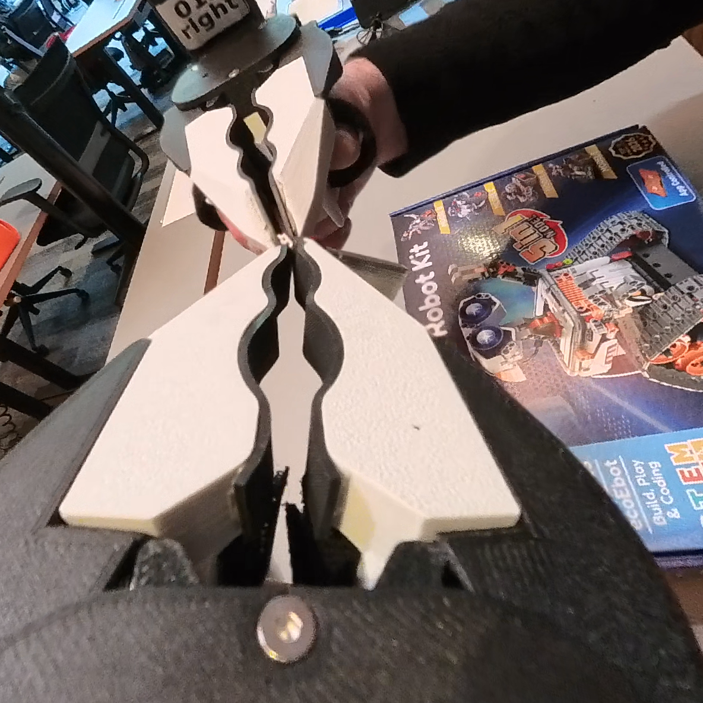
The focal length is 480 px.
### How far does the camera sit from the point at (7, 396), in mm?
1875 millimeters.

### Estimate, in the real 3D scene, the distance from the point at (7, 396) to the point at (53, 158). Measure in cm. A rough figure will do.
About 156 centimeters, straight-line.

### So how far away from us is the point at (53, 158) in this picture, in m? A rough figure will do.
The depth is 0.74 meters.

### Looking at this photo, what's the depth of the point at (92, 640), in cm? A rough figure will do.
It's about 5 centimeters away.

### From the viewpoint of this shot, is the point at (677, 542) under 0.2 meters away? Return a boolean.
False

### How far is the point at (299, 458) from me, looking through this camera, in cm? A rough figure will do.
46 centimeters from the camera.

